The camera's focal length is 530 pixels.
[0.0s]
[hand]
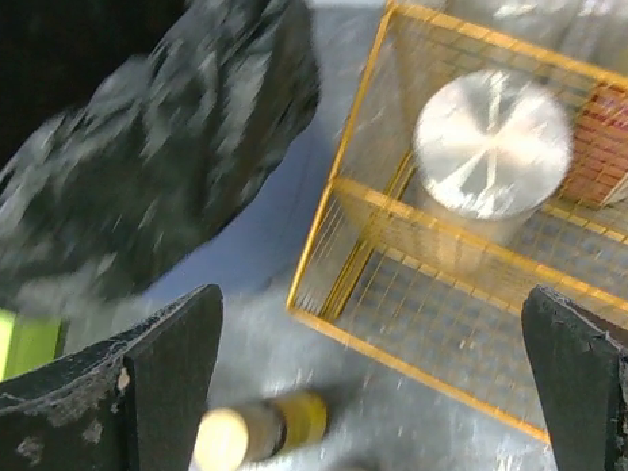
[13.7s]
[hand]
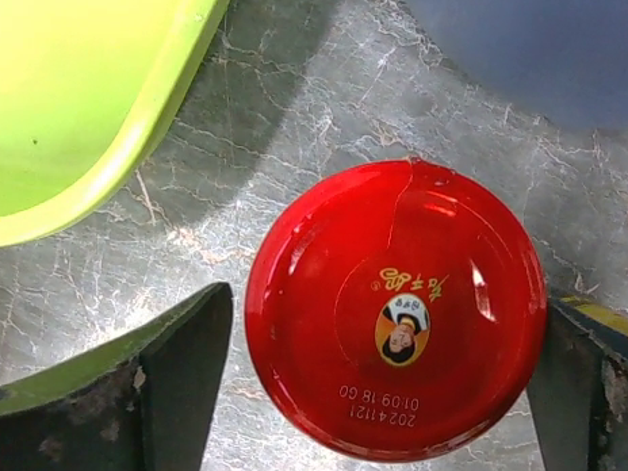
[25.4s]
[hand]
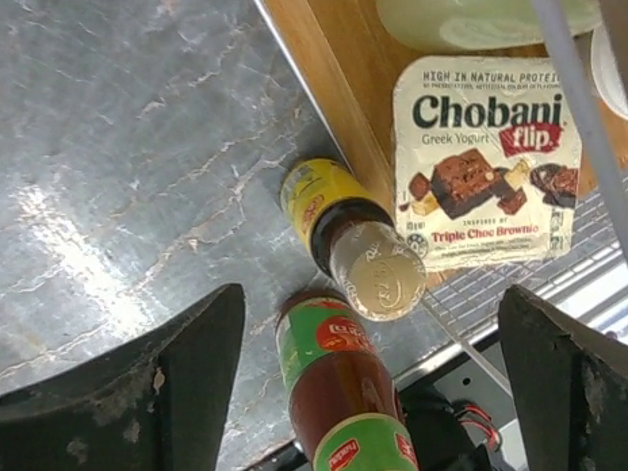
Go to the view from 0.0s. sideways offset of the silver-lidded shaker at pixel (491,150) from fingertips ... 2.1 inches to the right
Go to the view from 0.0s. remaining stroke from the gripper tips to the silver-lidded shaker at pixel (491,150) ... 3.7 inches
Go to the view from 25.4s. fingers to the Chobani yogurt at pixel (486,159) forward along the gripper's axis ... 4.9 inches
